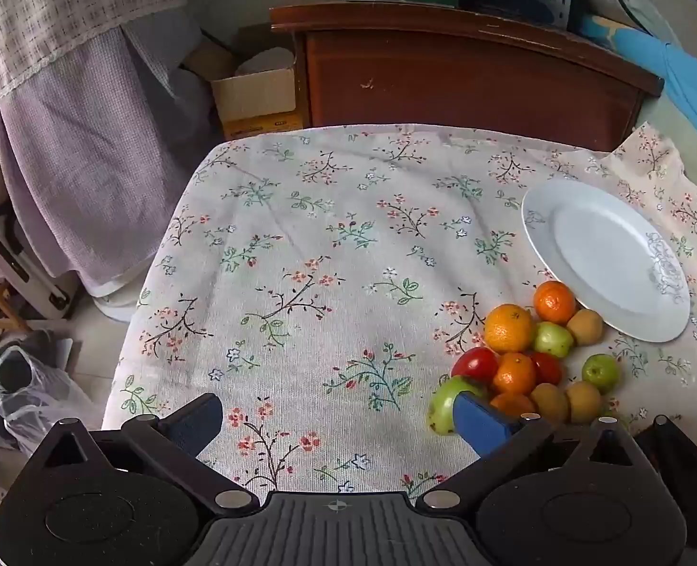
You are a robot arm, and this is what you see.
> I'm checking: pixel <111, 371> further than 30 cm from the camera? Yes or no?
Yes
> I want the one farther from the camera, the dark wooden headboard at <461, 72> or the empty white plate at <613, 263>.
The dark wooden headboard
> Where along the depth axis is the floral tablecloth at <318, 277>, counting from the camera?
25.7 cm
> Which has the lower depth value, the cardboard box at <255, 95> or pixel <324, 247>?
Pixel <324, 247>
